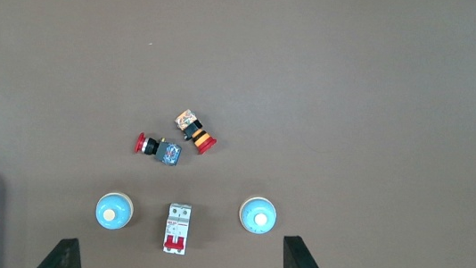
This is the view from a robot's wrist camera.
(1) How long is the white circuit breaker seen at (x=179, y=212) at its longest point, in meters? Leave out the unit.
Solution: 0.079
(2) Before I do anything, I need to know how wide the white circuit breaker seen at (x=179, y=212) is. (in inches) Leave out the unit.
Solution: 1.4
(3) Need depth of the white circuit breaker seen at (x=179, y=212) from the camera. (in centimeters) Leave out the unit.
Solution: 57.8
